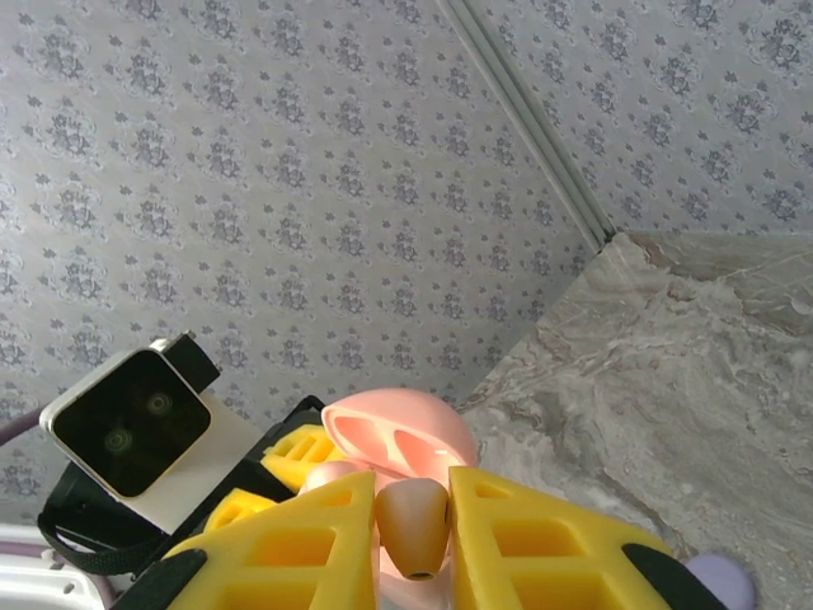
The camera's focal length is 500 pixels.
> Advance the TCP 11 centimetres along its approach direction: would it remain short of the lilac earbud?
Yes.
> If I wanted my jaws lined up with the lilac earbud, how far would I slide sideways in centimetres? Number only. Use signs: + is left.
-23.7
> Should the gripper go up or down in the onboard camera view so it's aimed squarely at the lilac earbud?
down
